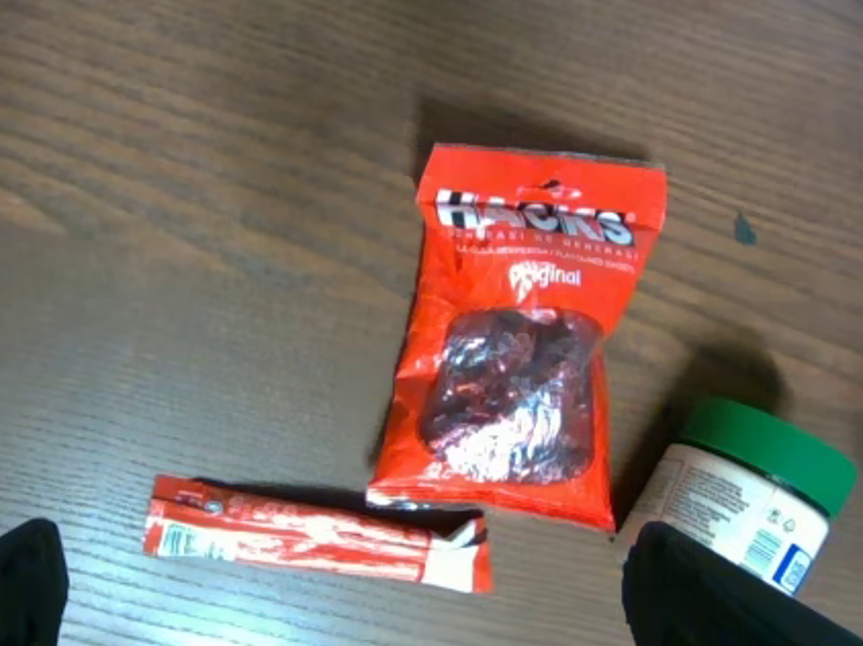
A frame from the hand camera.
### What's the left-right separation from the fingertips to the red bag at (542,219)? In cm, please. Round it.
8 centimetres to the right

